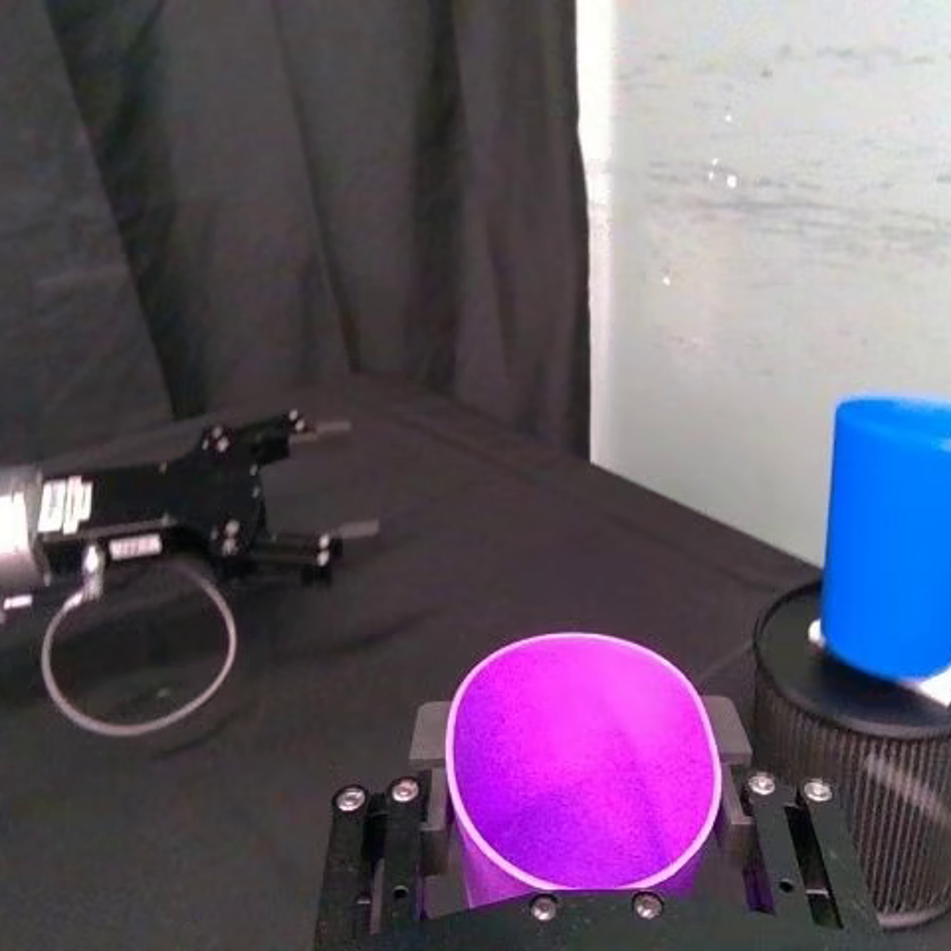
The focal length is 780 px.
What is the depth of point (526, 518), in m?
0.576
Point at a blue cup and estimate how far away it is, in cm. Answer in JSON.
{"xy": [936, 480], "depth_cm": 22.2}
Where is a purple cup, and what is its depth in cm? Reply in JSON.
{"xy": [579, 743], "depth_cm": 16.7}
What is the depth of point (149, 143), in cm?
69.4
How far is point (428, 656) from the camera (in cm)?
44.0
